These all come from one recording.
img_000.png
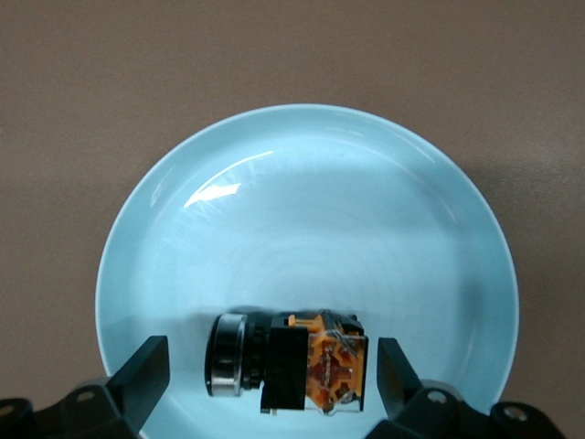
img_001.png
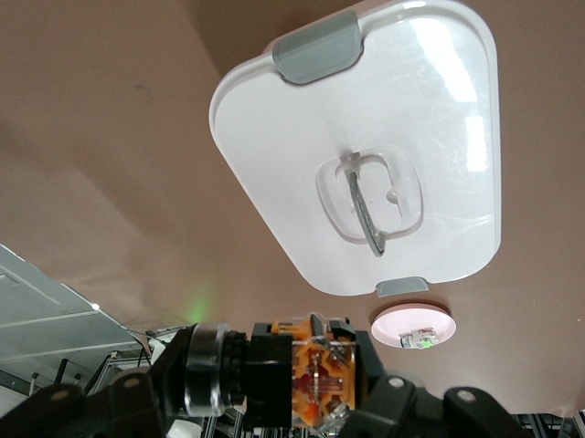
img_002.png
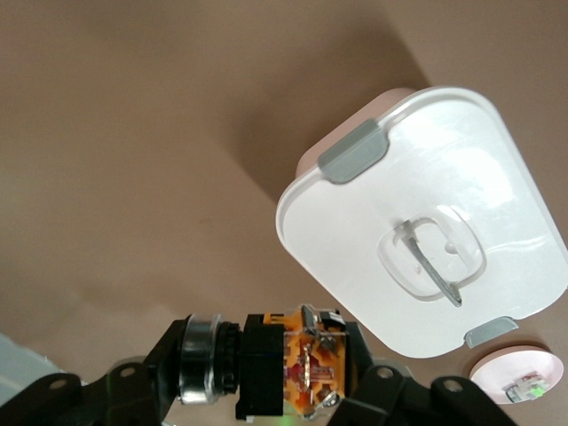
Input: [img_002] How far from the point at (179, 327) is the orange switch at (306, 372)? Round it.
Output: The segment joining the orange switch at (306, 372) and the point at (179, 327) has a length of 6 centimetres.
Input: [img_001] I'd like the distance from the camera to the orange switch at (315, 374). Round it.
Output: The range from the camera to the orange switch at (315, 374) is 13 centimetres.
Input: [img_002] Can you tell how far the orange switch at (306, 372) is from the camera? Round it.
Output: From where the picture was taken, the orange switch at (306, 372) is about 13 centimetres away.
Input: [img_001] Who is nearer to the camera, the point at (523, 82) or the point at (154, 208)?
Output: Looking at the point at (523, 82) and the point at (154, 208), the camera sits closer to the point at (523, 82).
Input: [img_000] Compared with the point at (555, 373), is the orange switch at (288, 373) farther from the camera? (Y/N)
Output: N
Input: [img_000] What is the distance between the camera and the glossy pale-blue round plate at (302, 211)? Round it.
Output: The estimated depth of the glossy pale-blue round plate at (302, 211) from the camera is 16 centimetres.
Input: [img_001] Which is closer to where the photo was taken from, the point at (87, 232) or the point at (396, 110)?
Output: Out of the point at (87, 232) and the point at (396, 110), closest to the camera is the point at (396, 110).
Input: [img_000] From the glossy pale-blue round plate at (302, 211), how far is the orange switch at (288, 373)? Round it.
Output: A string stretched from the glossy pale-blue round plate at (302, 211) to the orange switch at (288, 373) would measure 7 centimetres.
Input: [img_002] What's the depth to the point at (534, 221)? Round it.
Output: The point at (534, 221) has a depth from the camera of 35 centimetres.
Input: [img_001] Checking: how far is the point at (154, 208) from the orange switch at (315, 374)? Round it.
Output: In the real scene, the point at (154, 208) and the orange switch at (315, 374) are separated by 55 centimetres, point to point.
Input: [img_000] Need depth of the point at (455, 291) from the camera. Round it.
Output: The point at (455, 291) has a depth from the camera of 16 centimetres.
